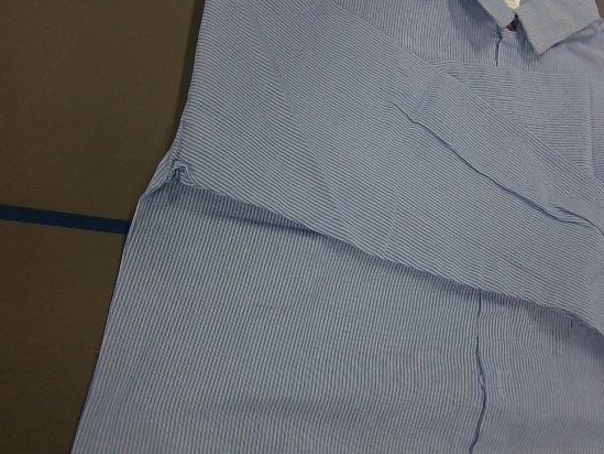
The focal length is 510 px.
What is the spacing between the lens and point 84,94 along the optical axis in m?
0.373

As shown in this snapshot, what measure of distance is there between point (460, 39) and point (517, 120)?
0.091 meters

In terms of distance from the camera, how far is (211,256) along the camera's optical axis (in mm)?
363

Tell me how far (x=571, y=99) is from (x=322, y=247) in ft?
0.932

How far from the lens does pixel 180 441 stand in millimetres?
328

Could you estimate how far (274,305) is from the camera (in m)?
0.361

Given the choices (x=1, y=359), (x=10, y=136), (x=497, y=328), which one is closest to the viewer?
(x=1, y=359)

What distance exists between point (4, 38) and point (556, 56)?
0.468 meters

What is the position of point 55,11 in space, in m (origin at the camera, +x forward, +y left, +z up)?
(0.383, 0.182, 0.159)

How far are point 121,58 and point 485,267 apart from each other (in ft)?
1.057

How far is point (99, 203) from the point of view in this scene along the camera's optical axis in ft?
1.170

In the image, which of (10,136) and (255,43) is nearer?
(10,136)

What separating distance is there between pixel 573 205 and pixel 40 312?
16.62 inches

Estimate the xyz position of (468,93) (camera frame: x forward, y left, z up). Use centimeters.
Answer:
(44.2, -14.6, 11.7)

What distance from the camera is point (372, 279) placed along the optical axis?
0.384m

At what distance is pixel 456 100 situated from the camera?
43.7cm

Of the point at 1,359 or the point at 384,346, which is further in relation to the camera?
the point at 384,346

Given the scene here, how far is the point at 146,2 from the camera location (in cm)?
40.1

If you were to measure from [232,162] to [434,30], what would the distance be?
22.8cm

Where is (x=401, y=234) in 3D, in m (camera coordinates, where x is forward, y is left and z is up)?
(0.394, -0.077, -0.006)

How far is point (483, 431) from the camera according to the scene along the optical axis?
0.372m

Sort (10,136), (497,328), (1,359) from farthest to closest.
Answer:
(497,328)
(10,136)
(1,359)

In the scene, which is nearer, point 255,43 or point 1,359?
point 1,359
